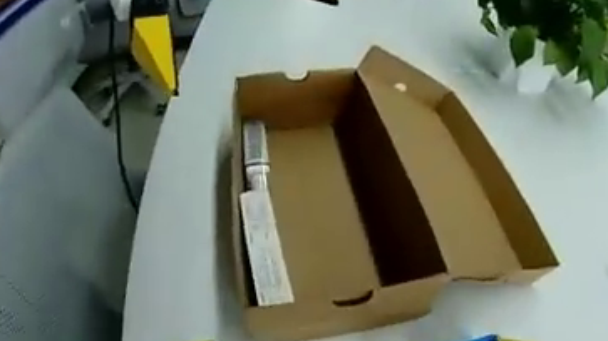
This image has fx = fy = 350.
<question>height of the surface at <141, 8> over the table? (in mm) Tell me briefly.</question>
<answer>Its height is 252 mm.</answer>
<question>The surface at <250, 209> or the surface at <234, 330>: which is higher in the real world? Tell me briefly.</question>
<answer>The surface at <250, 209> is higher.</answer>
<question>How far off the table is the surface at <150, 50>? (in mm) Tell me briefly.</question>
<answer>It's 234 mm up.</answer>
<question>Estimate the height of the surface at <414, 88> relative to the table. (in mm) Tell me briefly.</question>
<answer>It's 56 mm up.</answer>
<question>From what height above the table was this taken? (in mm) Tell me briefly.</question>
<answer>The camera is at 312 mm.</answer>
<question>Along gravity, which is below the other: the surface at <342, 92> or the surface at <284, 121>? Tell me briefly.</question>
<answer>The surface at <284, 121> is lower.</answer>
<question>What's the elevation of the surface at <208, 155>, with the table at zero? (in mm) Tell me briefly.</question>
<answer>Its height is 0 mm.</answer>
